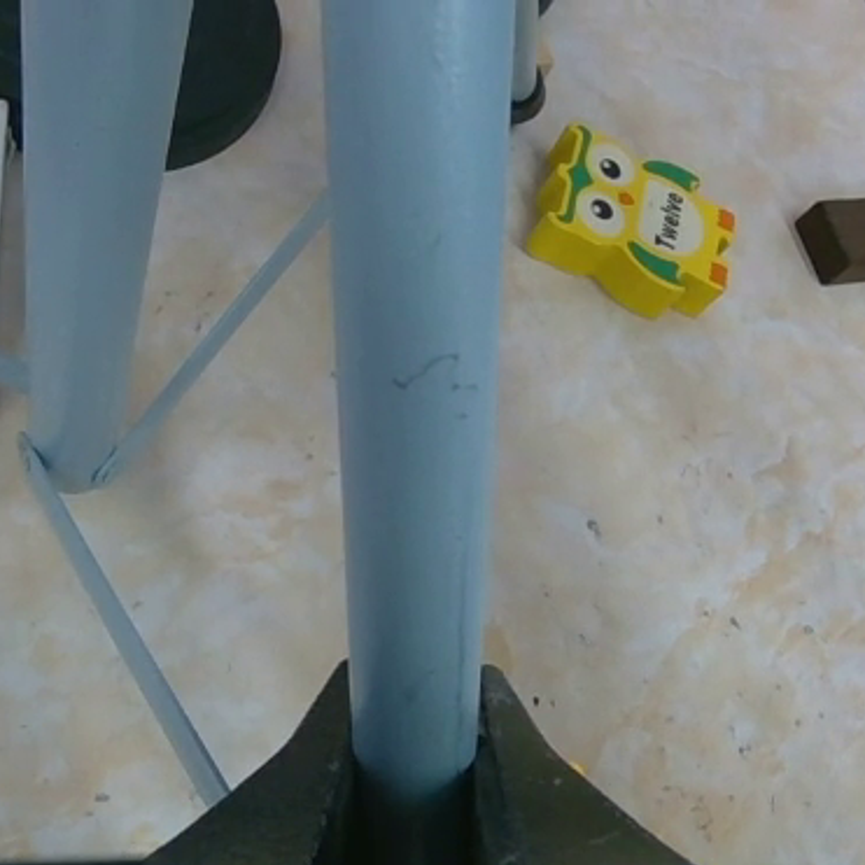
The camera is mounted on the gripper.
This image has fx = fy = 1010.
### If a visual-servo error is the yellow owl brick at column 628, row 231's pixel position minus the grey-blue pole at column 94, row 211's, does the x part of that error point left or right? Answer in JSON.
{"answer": "right"}

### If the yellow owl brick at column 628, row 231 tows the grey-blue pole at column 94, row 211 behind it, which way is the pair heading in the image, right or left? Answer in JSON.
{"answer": "right"}

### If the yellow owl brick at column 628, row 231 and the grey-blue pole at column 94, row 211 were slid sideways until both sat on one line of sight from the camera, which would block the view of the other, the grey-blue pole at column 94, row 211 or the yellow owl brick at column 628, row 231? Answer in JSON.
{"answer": "the grey-blue pole"}

